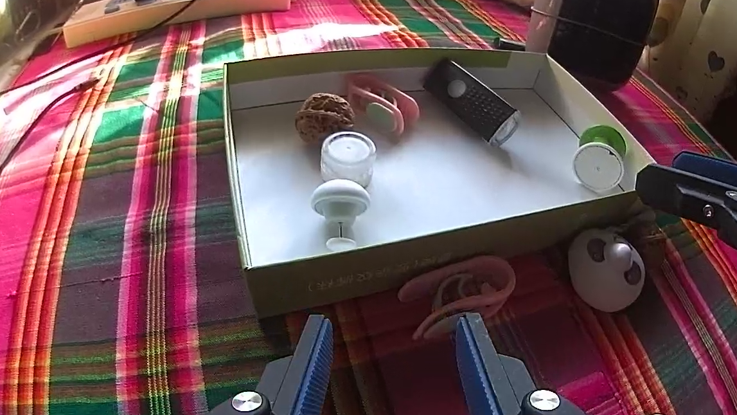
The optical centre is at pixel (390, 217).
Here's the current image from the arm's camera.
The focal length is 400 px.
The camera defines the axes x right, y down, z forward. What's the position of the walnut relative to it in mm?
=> -36, -56, 196
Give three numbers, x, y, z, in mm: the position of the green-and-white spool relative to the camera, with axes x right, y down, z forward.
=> 126, -41, 215
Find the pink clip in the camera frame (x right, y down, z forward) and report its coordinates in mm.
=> -6, -71, 223
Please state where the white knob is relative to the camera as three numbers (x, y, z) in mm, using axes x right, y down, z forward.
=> -22, -10, 165
